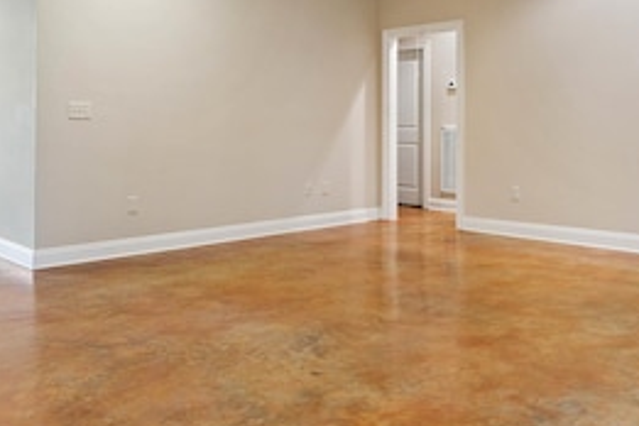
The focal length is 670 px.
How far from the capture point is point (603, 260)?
5529 mm

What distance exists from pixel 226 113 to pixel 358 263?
2.04 meters

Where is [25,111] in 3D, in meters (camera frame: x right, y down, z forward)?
(-2.32, -0.84, 5.45)

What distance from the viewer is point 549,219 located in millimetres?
6438

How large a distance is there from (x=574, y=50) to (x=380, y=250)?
2.62 meters

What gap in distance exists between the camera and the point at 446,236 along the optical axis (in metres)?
6.86

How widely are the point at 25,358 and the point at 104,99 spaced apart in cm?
277

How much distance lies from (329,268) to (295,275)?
1.16 feet

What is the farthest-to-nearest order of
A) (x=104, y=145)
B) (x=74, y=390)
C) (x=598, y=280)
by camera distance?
(x=104, y=145)
(x=598, y=280)
(x=74, y=390)

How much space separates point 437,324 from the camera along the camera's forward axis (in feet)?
12.7

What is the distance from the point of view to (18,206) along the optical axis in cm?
566

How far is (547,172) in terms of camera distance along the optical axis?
252 inches

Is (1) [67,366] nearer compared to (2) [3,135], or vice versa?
(1) [67,366]

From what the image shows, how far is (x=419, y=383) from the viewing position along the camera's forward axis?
3.04 metres

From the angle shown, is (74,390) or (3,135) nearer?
(74,390)

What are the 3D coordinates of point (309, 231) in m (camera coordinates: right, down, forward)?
(-0.08, 0.15, 7.20)

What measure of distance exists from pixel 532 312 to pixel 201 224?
336 cm

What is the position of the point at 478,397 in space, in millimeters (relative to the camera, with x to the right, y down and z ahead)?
(669, 745, 2875)

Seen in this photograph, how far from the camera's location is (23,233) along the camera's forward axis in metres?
5.59

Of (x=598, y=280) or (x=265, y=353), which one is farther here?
(x=598, y=280)

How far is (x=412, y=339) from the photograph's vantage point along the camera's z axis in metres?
3.63

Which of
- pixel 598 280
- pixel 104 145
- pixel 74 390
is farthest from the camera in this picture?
pixel 104 145

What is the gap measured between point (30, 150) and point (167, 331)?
2.40 meters
